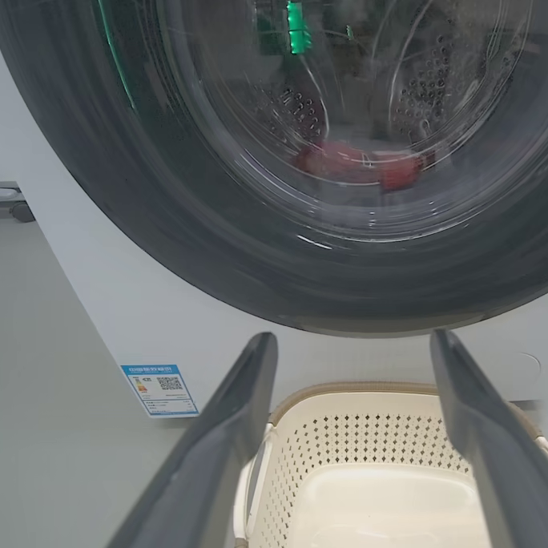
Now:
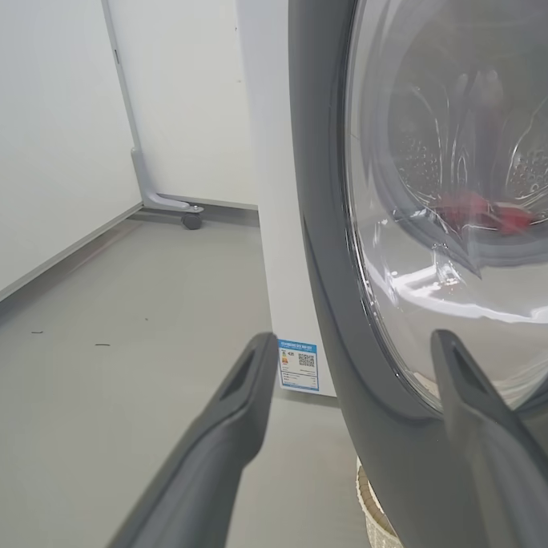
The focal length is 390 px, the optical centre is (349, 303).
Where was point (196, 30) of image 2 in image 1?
out of view
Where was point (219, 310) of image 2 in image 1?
[68, 325]
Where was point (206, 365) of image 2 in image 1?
[53, 404]
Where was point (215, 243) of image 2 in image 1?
hidden
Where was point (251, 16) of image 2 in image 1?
out of view
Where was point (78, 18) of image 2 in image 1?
out of view
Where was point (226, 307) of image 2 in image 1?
[77, 319]
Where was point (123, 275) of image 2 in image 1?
out of view
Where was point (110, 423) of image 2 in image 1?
out of view
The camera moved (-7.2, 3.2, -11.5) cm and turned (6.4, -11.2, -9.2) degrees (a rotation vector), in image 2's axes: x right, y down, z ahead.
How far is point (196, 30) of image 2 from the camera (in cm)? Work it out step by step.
Match in image 1: out of view, so can't triangulate
Depth by eye ~ 92.7 cm
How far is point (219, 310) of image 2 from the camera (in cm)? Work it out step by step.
Match in image 1: (68, 325)
Lens distortion: too large to triangulate
Depth by eye ~ 87.0 cm
